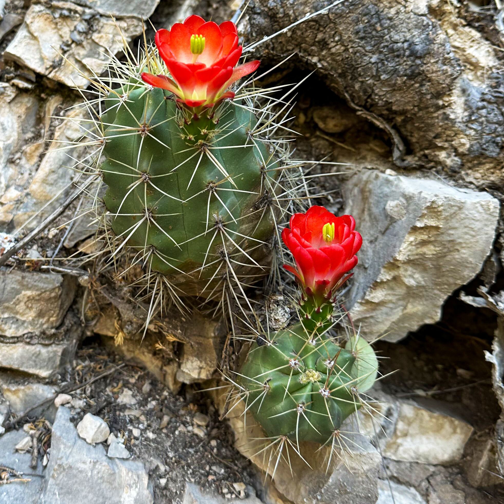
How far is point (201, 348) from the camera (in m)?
0.319
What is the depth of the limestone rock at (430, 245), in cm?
31.1
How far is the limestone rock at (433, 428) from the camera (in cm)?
31.6
